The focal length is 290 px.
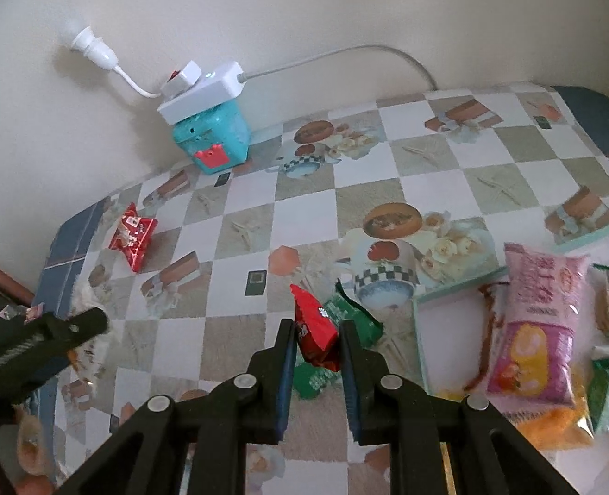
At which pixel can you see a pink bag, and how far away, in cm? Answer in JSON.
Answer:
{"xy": [536, 324], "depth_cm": 10.8}

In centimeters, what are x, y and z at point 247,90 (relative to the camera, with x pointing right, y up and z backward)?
(-8.0, 21.6, -34.4)

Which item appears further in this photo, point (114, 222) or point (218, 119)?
point (114, 222)

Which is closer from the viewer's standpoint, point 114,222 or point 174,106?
point 174,106

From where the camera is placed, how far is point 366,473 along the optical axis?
148 millimetres

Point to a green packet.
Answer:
(353, 315)

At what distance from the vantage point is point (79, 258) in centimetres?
42.1

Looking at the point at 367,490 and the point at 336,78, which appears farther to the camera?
the point at 336,78

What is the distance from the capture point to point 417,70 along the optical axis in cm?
30.8

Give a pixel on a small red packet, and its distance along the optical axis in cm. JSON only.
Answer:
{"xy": [316, 334], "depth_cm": 11.0}

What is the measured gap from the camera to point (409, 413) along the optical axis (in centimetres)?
6.4

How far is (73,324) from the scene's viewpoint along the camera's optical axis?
0.433 feet

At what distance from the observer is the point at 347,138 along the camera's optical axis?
0.326 metres

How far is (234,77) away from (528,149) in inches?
13.49

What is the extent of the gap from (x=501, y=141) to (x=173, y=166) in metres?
0.480

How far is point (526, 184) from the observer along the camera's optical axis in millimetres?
214

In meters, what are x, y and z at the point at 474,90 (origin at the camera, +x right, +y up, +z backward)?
(0.226, 0.214, -0.290)

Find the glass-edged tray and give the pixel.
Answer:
[418,329]

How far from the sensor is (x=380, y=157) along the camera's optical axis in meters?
0.292

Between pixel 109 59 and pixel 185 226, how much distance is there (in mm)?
253

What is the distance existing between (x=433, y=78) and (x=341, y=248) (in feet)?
0.938
